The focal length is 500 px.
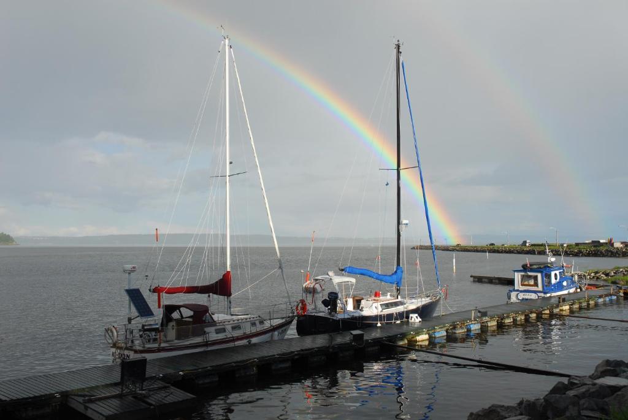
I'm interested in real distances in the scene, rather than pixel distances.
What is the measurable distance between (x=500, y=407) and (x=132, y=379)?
41.2ft

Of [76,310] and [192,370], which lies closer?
[192,370]

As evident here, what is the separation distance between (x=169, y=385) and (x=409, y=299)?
21.3 meters

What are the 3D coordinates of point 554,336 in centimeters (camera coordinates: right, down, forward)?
(1629, 861, 3378)

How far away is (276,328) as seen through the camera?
2827 centimetres

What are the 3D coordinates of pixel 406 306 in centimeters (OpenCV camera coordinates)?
(651, 679, 3491)

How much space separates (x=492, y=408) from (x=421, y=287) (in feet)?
209

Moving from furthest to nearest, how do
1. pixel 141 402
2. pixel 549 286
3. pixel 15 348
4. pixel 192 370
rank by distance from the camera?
pixel 549 286 > pixel 15 348 > pixel 192 370 > pixel 141 402

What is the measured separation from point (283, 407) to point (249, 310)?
28.4 metres

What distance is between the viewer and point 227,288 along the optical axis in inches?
1056

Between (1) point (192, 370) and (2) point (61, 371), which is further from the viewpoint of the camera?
(2) point (61, 371)

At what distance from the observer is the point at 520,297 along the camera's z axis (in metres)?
48.6

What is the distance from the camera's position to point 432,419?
1786 centimetres

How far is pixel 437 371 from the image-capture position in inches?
970

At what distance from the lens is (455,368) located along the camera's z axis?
25266mm

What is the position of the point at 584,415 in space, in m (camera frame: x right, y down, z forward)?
(7.55, 5.73, 13.89)

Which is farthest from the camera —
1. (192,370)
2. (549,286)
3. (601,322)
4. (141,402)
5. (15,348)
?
(549,286)

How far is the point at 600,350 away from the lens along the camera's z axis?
29031mm

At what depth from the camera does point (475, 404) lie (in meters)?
19.3

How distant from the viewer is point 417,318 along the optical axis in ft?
112

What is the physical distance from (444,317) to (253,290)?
39530mm

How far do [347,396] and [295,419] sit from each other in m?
3.38

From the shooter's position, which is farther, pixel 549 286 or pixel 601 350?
pixel 549 286
